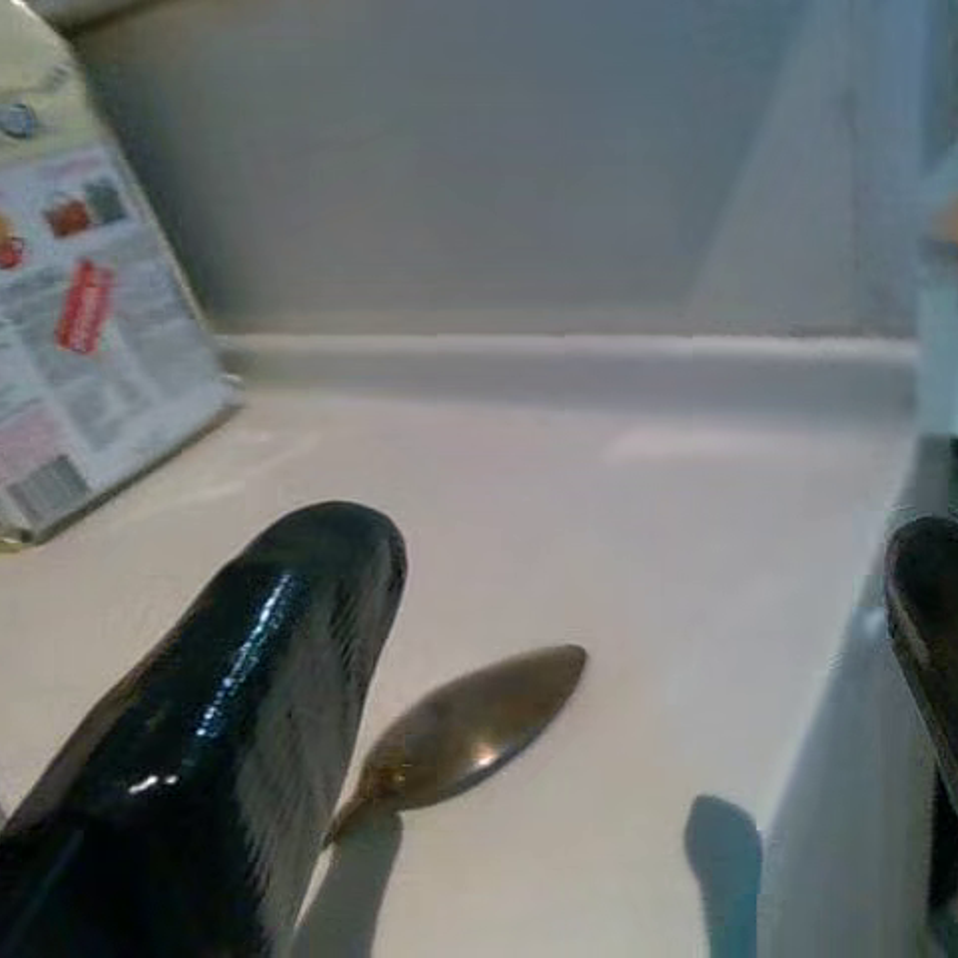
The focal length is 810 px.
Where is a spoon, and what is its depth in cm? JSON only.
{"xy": [474, 723], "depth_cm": 21.3}
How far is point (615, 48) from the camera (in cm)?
27.6
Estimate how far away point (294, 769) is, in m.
0.072
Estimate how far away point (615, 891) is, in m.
0.171
